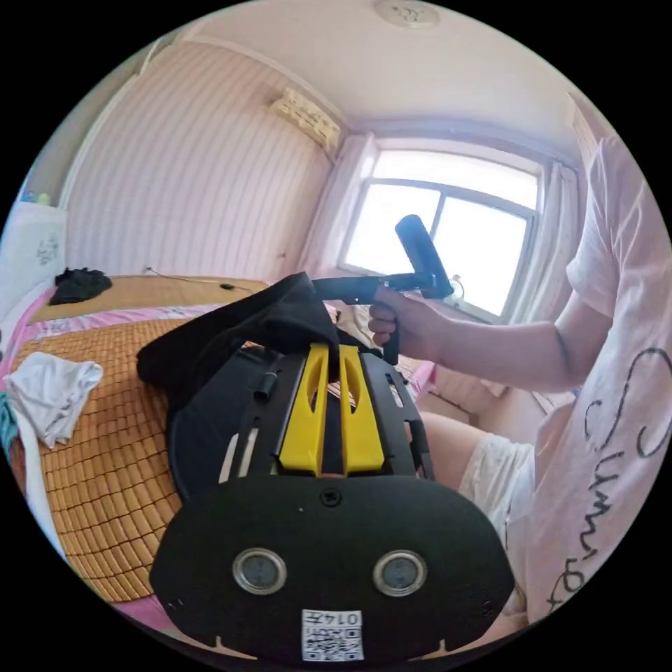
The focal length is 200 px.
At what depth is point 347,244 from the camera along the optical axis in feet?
6.96

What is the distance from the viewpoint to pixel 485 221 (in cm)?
135.2

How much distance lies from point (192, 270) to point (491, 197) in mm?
2878

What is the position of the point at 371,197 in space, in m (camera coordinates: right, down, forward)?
(0.367, -1.697, 1.915)

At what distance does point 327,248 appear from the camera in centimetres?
200.7

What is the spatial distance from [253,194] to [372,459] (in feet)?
7.04

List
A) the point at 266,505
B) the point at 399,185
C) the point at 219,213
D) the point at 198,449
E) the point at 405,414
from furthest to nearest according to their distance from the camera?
the point at 399,185 → the point at 219,213 → the point at 198,449 → the point at 405,414 → the point at 266,505

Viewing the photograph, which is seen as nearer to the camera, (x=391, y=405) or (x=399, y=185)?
(x=391, y=405)

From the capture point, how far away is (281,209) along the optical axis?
1.74 meters

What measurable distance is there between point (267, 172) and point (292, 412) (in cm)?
221.1

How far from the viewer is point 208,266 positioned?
1.47 metres

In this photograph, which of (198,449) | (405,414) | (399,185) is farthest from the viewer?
(399,185)

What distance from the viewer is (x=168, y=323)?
553mm

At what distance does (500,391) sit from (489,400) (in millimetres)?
256

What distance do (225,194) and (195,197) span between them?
0.27 meters

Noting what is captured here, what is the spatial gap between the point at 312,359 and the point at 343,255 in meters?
2.30

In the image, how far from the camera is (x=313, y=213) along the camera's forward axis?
2.04 meters

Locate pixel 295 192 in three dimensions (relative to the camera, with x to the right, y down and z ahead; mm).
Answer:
(-484, -1612, 1731)

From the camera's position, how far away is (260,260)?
1.88 metres

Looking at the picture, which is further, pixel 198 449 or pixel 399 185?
pixel 399 185

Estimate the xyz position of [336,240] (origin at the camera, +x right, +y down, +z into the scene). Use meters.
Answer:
(-0.040, -1.145, 2.039)

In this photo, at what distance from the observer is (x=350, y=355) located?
11.2 centimetres

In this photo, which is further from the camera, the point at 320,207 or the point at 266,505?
the point at 320,207
